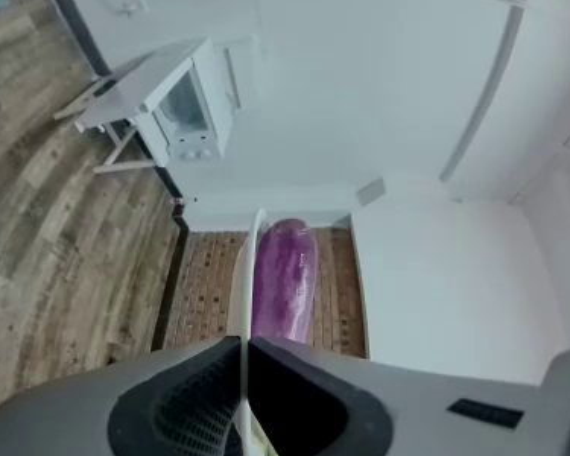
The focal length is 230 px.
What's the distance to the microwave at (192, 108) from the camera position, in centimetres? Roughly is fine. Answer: 94 centimeters
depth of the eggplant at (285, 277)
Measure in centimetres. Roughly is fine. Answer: 15 centimeters
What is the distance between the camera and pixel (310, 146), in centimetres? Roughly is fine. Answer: 137 centimeters
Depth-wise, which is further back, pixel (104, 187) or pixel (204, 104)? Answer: Pixel (104, 187)
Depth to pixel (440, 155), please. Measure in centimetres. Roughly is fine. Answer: 143 centimeters
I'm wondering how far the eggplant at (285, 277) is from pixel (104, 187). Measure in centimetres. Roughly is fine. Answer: 128 centimeters
